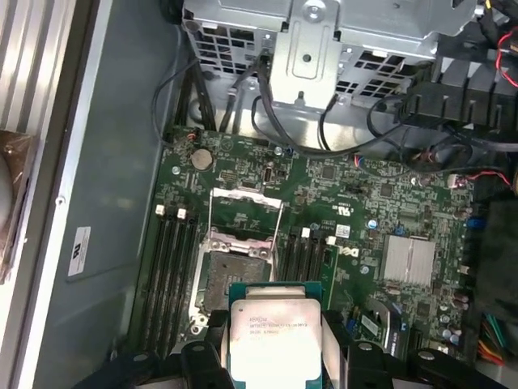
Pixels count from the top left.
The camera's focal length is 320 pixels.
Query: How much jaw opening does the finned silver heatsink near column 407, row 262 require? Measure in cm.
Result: ~4.7 centimeters
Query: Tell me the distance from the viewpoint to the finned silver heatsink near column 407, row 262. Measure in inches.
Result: ~11.6 inches
